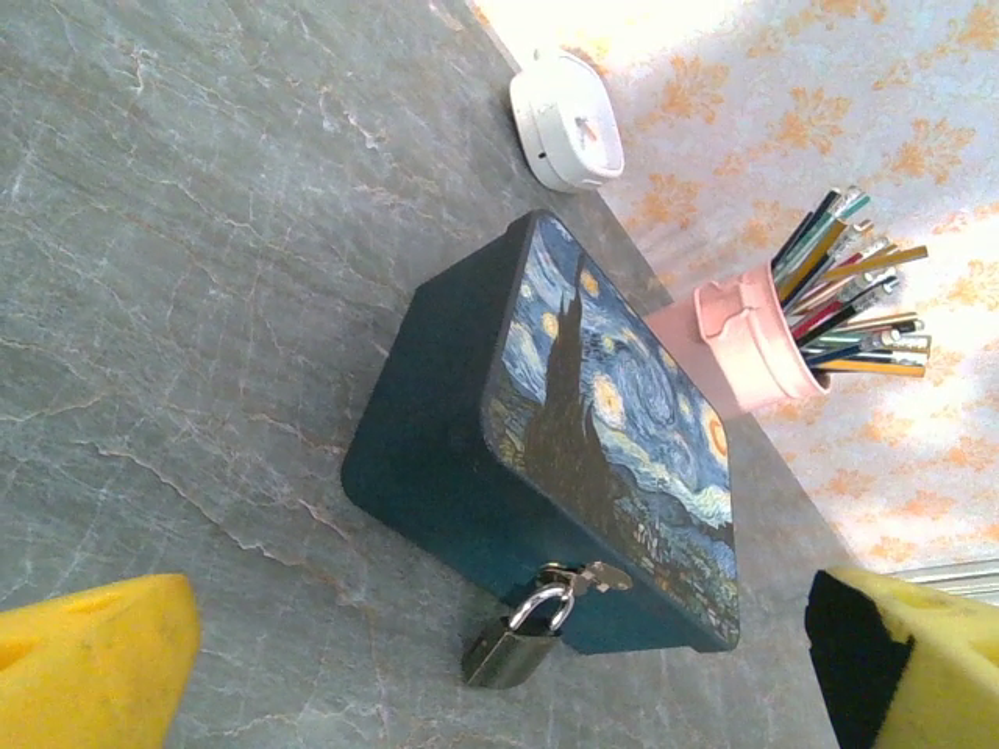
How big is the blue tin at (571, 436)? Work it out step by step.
True span: about 18.5 cm
Edge pixels: (402, 325), (734, 544)
Span in the image = sqrt((734 - 402)^2 + (544 - 325)^2) = 398 px
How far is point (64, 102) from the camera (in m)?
0.195
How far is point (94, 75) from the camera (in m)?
0.206
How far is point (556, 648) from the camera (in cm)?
28.5
